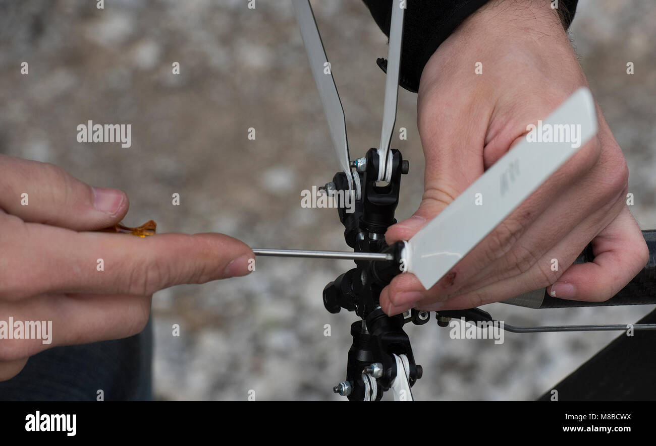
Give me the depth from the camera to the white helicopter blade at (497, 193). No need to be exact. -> 34 cm
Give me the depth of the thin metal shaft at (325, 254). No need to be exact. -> 42 cm
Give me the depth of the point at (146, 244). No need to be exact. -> 38 cm
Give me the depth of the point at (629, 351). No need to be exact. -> 57 cm
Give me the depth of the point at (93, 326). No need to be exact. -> 40 cm
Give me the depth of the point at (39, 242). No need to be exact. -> 37 cm
